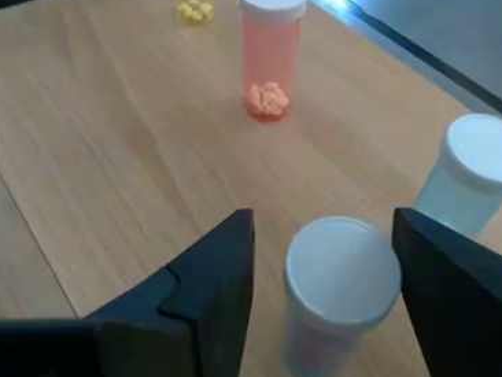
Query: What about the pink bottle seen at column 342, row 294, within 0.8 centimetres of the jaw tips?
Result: no
